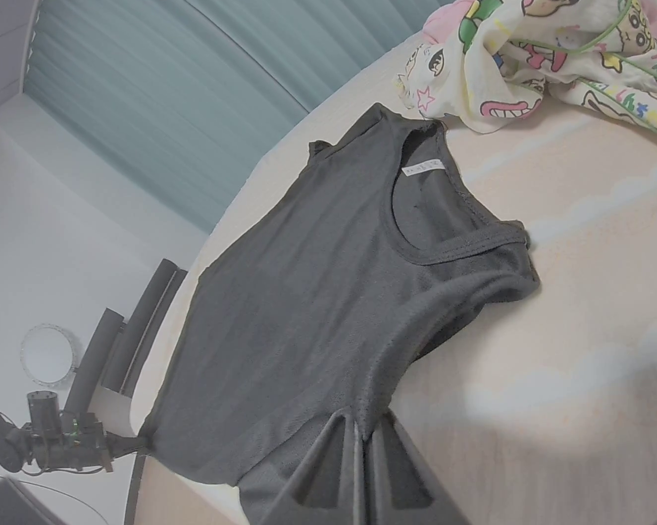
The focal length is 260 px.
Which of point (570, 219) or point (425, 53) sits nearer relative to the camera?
point (570, 219)

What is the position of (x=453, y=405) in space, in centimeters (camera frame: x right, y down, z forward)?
(5.4, 6.2, 9.4)

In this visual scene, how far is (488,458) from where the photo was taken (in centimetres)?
7.2

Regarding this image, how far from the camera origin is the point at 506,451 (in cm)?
6.9

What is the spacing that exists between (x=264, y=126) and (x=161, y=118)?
867 mm

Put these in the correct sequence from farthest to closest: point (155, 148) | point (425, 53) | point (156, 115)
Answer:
point (155, 148) > point (156, 115) > point (425, 53)

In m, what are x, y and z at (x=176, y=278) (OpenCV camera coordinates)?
(-1.379, 0.130, 2.162)

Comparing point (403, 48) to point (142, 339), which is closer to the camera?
point (403, 48)

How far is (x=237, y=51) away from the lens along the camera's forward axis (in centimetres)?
126.3

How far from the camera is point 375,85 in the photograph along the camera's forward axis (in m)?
0.581

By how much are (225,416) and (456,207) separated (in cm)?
25.7

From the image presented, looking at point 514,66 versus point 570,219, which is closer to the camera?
point 570,219

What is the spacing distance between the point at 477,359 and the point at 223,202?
8.195 feet

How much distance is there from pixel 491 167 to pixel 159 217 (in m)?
2.765

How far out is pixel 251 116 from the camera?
62.91 inches

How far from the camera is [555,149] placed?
0.405 ft

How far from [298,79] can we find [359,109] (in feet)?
3.839

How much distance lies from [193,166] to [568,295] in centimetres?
243.6

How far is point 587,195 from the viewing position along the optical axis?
0.095 meters

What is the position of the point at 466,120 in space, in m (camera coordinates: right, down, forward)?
(0.112, -0.121, 0.180)

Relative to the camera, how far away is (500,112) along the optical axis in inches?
5.90

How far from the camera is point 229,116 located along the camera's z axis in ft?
5.293

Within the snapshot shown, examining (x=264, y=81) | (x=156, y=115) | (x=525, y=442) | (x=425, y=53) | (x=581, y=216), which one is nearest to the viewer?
(x=525, y=442)
